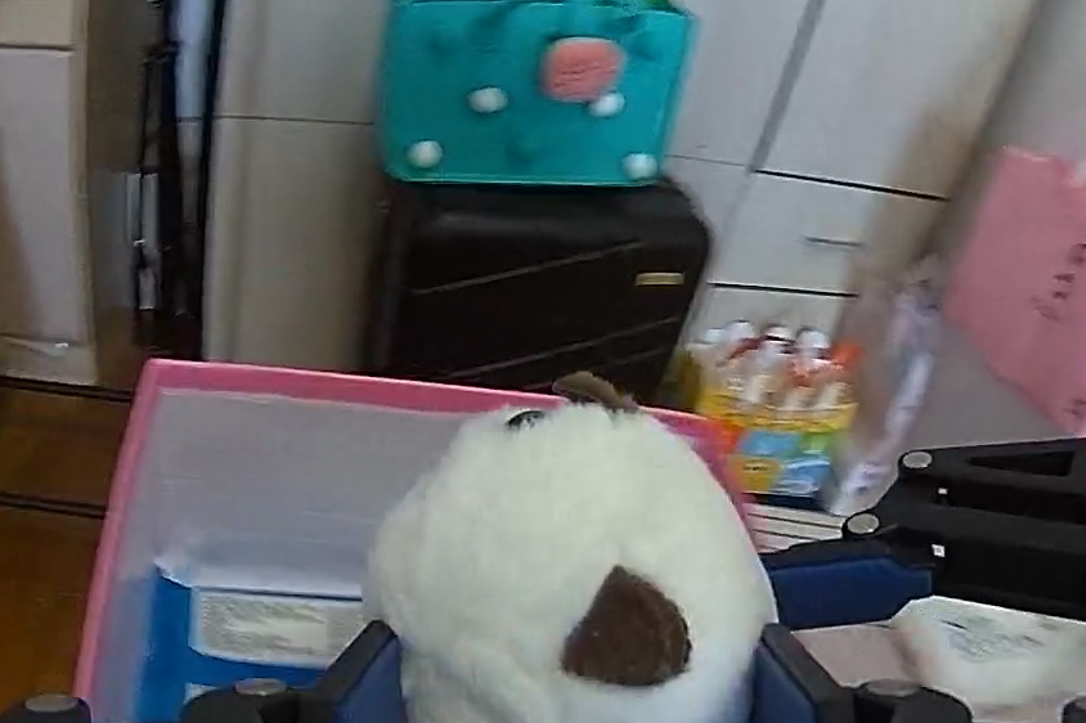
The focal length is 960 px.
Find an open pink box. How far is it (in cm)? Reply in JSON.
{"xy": [304, 389], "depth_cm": 31.3}
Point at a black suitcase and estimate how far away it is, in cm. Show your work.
Position in the image: (535, 296)
Edge pixels: (369, 269), (698, 291)
Span in pixels = √((698 − 369)² + (291 − 269)²) = 330 px
Physical span ≈ 35.4 cm
Distance = focal length × physical span / span in pixels = 960 × 35.4 / 330 = 103.0 cm
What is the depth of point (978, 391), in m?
1.236
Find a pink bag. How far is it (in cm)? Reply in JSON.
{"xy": [1066, 296], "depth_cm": 101.6}
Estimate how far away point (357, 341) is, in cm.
124.7
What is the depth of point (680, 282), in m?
1.030
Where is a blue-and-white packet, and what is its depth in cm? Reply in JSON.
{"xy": [254, 619], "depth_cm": 33.9}
